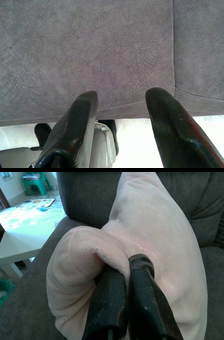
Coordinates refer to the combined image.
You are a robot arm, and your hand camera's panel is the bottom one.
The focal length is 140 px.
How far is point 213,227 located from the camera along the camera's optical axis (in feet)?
1.966

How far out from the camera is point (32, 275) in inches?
13.82

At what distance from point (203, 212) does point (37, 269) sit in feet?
2.089

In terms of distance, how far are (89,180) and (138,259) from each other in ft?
1.688

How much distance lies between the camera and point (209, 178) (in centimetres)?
53.5

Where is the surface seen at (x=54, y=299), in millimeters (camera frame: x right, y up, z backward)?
(-44, -34, -106)

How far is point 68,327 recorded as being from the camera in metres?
0.114

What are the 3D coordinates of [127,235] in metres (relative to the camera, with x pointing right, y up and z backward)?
(0.013, 0.017, -0.125)

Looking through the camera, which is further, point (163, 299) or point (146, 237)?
point (146, 237)

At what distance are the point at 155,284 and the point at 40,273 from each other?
1.146 feet

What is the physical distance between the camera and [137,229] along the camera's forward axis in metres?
0.134

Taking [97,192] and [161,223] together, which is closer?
[161,223]

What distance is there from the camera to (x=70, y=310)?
11.0 cm

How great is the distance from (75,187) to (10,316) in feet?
1.448

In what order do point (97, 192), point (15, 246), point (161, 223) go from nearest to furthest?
point (161, 223) < point (97, 192) < point (15, 246)

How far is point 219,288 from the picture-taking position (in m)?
0.426

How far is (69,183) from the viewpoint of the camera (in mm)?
519

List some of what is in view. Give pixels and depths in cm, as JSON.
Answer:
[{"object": "pink pillow", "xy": [158, 231], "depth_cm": 13.8}]
